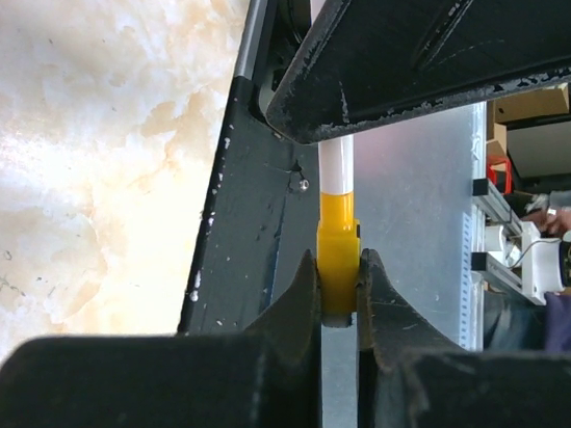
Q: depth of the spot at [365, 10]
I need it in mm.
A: Close to 91 mm.
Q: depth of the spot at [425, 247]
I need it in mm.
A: Close to 543 mm.
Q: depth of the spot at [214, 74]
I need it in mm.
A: Close to 297 mm.
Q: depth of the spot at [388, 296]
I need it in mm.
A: Close to 100 mm.
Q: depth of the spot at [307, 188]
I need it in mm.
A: Close to 354 mm.
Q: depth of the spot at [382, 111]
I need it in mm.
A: Close to 100 mm.
